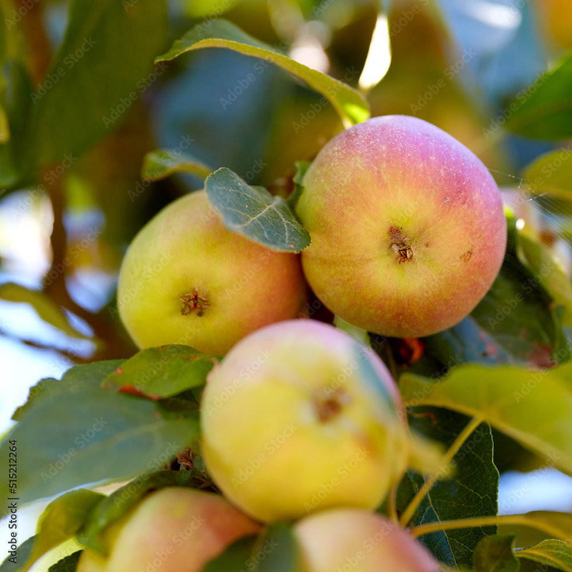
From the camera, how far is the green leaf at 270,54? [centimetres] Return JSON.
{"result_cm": 32.2}
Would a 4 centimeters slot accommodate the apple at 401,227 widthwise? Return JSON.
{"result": false}
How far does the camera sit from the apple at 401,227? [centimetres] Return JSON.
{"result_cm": 29.9}
